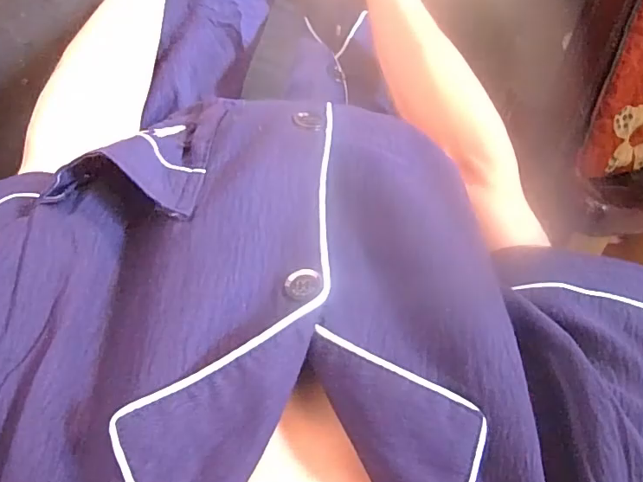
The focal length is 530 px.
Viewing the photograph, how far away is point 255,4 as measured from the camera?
45.3cm

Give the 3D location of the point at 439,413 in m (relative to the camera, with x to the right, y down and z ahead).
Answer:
(0.046, 0.068, 0.196)

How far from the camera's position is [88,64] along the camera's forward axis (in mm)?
353

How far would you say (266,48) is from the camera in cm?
40.8

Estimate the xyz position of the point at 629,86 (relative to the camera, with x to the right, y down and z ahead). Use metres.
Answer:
(0.784, -0.338, 1.127)

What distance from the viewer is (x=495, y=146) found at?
0.37 m

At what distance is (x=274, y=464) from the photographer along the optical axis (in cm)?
20.1

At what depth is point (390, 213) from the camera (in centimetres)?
26.0

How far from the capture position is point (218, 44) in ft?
1.38

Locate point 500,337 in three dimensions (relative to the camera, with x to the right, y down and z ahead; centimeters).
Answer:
(7.8, 4.4, 22.2)

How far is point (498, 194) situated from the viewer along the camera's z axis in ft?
1.15

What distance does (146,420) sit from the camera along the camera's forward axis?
0.589 ft
